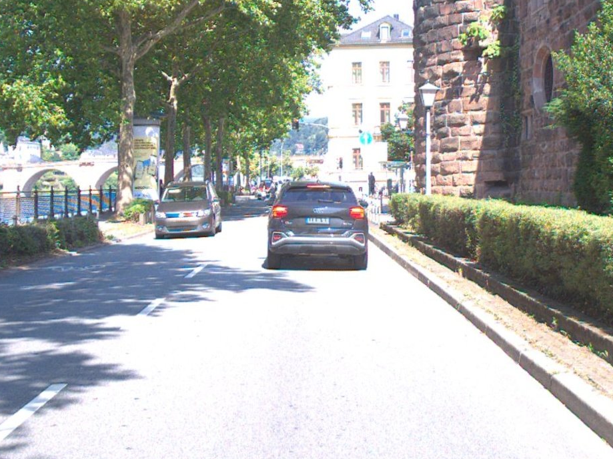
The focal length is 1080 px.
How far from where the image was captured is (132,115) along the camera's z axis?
40.9 meters

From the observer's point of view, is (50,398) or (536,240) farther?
(536,240)

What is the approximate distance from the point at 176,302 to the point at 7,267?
821 cm

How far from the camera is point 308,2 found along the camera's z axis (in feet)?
135

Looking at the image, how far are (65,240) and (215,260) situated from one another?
20.6ft

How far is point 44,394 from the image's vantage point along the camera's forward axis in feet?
25.4

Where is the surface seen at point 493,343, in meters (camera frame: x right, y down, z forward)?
(1.77, 1.02, 10.16)

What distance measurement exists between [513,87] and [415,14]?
5.48 m

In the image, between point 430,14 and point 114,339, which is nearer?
point 114,339

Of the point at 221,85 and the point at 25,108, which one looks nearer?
the point at 25,108

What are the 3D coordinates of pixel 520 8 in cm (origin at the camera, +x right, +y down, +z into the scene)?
(758, -746, 3770)

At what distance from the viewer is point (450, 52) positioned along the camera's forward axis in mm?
39067

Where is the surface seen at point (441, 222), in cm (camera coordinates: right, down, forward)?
(254, -12, 2008)

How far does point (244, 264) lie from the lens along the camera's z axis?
20.3 meters

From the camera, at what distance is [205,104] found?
66102 mm

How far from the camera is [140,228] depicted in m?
38.4

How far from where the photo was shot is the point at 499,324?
1052 centimetres

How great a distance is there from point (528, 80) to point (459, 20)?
12.1 ft

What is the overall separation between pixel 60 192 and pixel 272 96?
31859mm

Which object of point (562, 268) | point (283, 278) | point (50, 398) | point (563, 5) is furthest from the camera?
point (563, 5)

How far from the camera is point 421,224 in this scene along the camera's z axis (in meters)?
25.0

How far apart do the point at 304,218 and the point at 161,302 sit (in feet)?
15.7

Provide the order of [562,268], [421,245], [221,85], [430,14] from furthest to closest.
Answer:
[221,85]
[430,14]
[421,245]
[562,268]
